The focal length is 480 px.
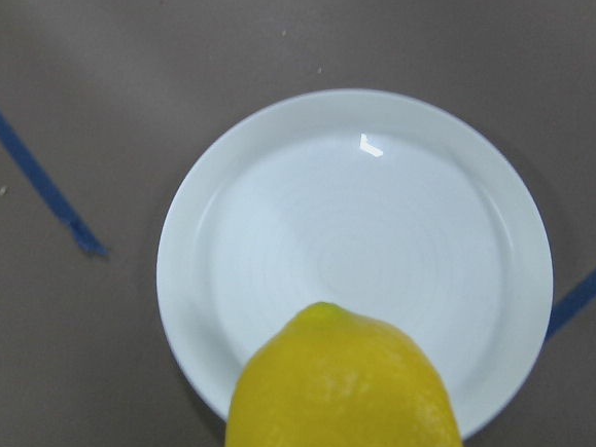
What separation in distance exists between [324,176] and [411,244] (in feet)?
0.184

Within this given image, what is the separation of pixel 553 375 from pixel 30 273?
10.27 inches

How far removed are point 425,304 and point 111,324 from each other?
0.154m

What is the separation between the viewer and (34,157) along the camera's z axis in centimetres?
26.5

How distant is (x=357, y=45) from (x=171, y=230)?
0.148 metres

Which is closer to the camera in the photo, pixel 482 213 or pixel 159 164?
pixel 482 213

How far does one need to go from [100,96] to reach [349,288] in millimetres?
177

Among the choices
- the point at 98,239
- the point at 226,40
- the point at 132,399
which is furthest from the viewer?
the point at 226,40

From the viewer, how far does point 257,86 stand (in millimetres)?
270

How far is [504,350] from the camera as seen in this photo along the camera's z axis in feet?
0.698

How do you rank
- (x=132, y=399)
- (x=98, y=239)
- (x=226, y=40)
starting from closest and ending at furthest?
1. (x=132, y=399)
2. (x=98, y=239)
3. (x=226, y=40)

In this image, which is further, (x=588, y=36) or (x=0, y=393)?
(x=588, y=36)

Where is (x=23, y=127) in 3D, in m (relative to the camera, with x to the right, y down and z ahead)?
(-0.154, -0.054, 0.270)

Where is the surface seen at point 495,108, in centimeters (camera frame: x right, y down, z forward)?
(10.8, -6.3, 25.9)

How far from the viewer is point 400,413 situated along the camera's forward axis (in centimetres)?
14.1

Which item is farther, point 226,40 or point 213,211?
point 226,40

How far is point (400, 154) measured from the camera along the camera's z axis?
0.248m

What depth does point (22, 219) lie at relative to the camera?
0.256m

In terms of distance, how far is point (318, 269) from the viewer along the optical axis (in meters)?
0.234

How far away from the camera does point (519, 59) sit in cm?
26.5

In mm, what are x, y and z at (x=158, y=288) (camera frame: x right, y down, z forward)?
(-66, 30, 226)

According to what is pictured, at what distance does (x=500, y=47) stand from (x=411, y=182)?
10.0 centimetres

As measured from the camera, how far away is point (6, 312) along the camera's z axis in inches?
9.58
